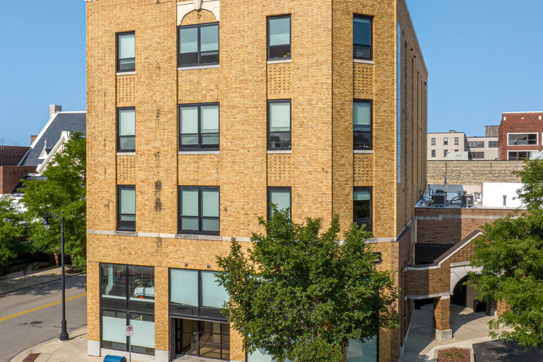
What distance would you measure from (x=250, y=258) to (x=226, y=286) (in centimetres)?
135

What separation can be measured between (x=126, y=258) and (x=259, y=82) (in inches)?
398

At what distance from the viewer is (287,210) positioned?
58.3 ft

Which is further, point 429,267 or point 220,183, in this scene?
point 429,267

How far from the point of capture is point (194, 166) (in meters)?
21.5

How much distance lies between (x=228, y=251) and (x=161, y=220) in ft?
11.3

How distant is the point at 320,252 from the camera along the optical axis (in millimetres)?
16090

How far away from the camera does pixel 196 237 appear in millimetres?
21363

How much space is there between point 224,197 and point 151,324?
6.92 m

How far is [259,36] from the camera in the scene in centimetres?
2043

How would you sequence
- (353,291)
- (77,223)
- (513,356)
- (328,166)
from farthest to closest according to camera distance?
(77,223) > (513,356) > (328,166) > (353,291)

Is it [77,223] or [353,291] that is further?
[77,223]

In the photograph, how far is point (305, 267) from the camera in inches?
661

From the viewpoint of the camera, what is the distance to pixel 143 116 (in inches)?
870

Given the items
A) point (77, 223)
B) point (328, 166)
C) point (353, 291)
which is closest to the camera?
point (353, 291)

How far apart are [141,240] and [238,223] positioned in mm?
4802

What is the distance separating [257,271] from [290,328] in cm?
402

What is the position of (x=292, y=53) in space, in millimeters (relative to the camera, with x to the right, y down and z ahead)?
(871, -5262, 20173)

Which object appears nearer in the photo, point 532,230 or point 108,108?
point 532,230

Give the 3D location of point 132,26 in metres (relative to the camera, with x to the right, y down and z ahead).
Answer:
(-6.40, -7.12, 22.17)

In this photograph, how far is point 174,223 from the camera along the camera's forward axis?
71.3 feet

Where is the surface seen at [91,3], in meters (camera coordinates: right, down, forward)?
(-8.59, -8.44, 22.85)

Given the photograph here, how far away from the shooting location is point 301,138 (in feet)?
66.1
